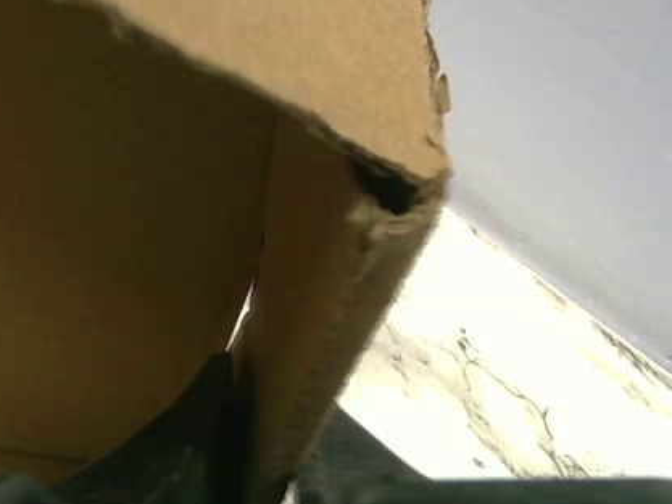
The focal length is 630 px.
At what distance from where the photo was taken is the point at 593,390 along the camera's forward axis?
320 millimetres

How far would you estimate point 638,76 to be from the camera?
0.321 meters

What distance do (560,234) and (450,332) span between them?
10.8 cm

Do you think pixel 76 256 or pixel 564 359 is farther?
pixel 564 359

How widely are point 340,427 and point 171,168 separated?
5.8 cm

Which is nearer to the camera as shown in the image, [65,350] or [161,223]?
[161,223]

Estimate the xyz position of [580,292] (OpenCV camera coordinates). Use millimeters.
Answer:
(141, 24, 373)

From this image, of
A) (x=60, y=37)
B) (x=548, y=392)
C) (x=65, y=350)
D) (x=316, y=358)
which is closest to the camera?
(x=316, y=358)

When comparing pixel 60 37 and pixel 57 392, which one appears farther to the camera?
pixel 57 392

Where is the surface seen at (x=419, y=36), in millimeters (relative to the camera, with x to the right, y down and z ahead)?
(9, -24, 74)

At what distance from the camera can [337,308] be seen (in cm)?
6.5

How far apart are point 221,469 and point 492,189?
1.047ft

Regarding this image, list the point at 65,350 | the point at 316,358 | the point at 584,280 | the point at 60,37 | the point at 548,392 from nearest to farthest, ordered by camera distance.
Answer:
the point at 316,358 < the point at 60,37 < the point at 65,350 < the point at 548,392 < the point at 584,280

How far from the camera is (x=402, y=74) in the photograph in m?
0.067

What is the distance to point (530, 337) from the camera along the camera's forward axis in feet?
1.085

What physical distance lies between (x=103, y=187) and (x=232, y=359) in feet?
0.149

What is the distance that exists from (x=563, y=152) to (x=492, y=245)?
64 millimetres

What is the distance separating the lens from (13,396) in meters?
0.164

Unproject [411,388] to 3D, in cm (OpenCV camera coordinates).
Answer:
(3.3, 6.0, 27.6)

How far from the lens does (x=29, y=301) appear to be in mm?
143

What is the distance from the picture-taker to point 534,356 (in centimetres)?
32.1

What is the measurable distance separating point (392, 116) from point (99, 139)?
74 millimetres

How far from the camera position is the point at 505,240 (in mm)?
384
